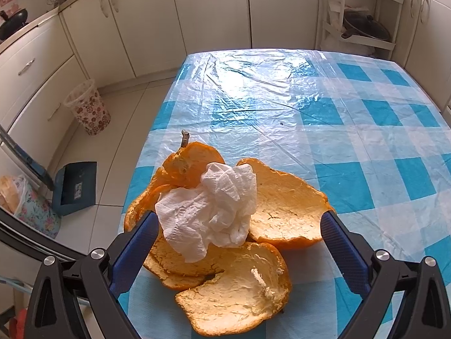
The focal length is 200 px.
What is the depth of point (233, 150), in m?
0.213
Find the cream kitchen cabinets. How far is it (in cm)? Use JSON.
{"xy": [207, 3], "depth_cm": 78.1}
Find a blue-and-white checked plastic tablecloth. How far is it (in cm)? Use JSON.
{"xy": [369, 146], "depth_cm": 20.2}
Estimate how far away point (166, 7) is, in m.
0.775
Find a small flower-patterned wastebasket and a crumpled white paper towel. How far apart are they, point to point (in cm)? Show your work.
Small flower-patterned wastebasket: pixel (89, 107), depth ≈ 80.2 cm
Crumpled white paper towel: pixel (213, 211), depth ≈ 12.9 cm
Offset across the image ≈ 80.6 cm
Depth offset = 80.2 - 12.9 = 67.3 cm
Total distance = √(offset across the image² + depth offset²) = √(80.6² + 67.3²) = 105.0 cm
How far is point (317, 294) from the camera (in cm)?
11.9
